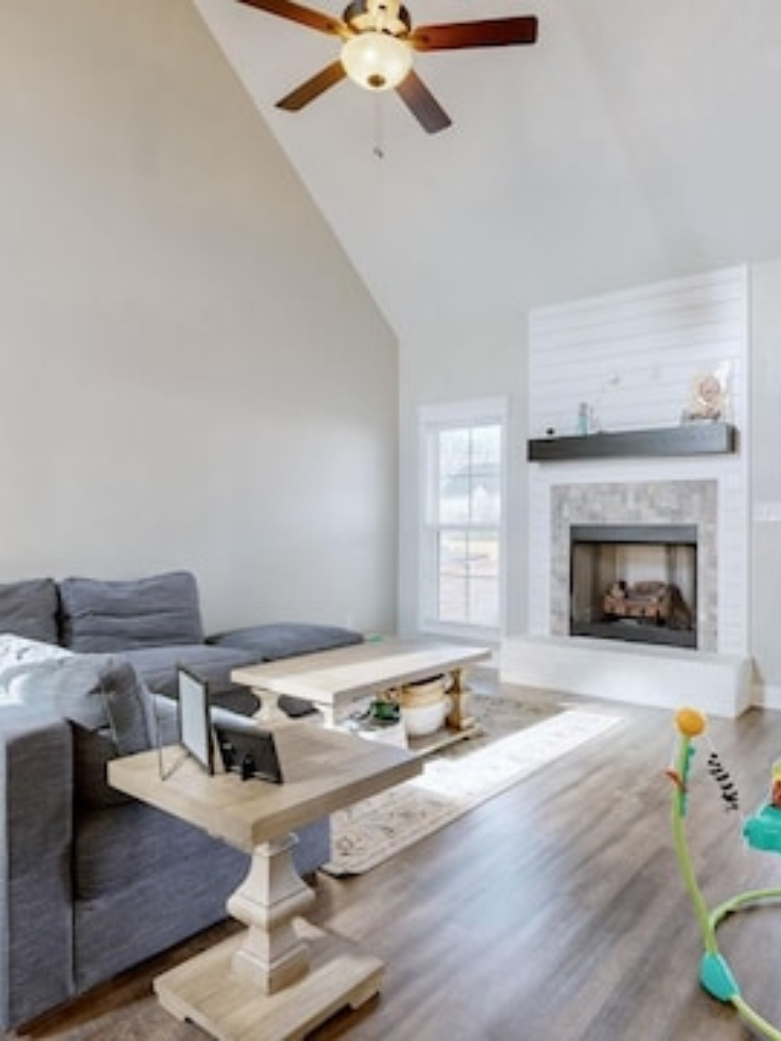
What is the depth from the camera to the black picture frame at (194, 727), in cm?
170.0
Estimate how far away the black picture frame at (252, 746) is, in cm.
166.5
